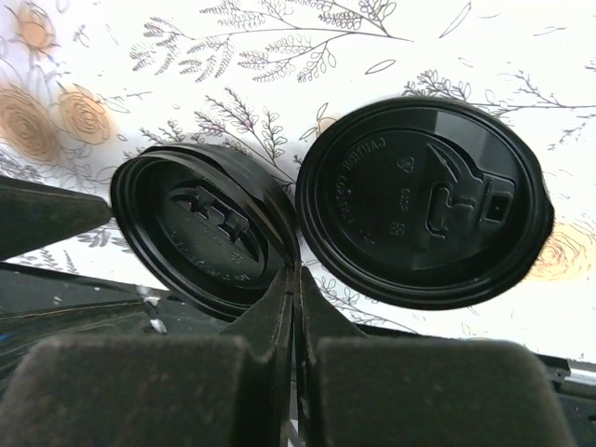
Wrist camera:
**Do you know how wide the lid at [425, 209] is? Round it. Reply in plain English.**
Roughly 9 cm.

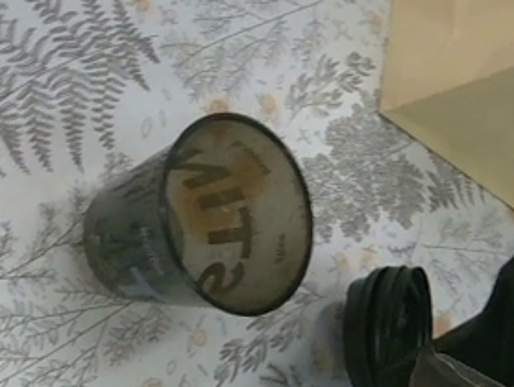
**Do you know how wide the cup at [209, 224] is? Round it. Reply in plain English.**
Roughly 10 cm.

